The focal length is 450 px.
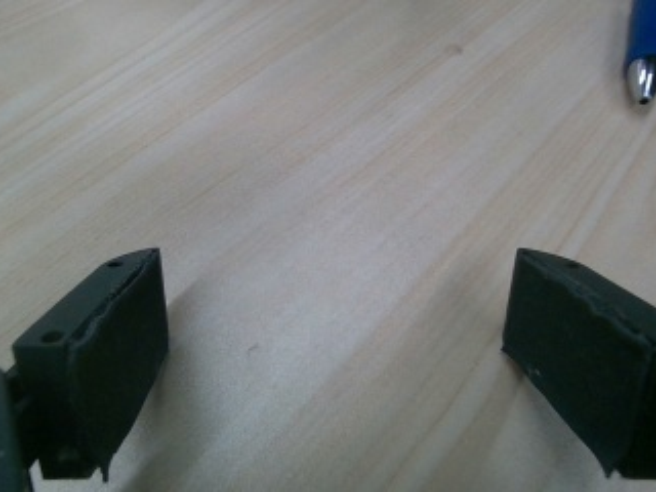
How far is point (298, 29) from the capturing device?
0.16 m

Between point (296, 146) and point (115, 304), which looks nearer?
point (115, 304)

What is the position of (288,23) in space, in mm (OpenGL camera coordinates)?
(-15, 80, -158)

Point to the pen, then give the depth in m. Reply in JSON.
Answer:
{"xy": [650, 46], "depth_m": 0.151}

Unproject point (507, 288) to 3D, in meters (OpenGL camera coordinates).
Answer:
(0.044, -0.010, -0.114)

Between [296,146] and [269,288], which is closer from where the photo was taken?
[269,288]

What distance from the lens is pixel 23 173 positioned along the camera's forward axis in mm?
120

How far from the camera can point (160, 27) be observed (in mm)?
153

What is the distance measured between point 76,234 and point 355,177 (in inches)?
3.04

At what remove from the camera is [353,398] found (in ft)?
0.32

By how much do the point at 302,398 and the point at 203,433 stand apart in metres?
0.02

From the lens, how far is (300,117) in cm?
13.7

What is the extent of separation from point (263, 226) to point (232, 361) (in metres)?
0.04

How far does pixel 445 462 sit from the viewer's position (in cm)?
9.4

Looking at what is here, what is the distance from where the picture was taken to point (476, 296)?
112mm

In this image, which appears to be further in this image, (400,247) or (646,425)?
(400,247)

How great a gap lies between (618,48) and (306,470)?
17.1 centimetres

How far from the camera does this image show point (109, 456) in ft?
0.21
